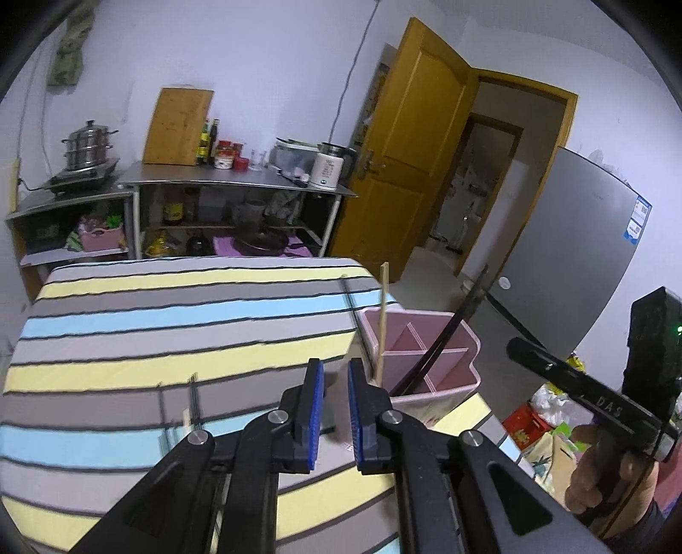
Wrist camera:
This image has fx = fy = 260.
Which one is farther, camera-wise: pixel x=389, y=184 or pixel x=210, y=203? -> pixel x=389, y=184
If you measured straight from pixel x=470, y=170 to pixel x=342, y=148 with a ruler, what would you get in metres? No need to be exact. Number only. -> 2.9
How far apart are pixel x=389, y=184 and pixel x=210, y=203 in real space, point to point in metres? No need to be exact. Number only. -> 1.1
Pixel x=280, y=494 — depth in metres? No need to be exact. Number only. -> 0.2
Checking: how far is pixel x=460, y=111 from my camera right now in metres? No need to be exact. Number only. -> 1.4
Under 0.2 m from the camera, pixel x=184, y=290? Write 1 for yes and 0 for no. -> 0
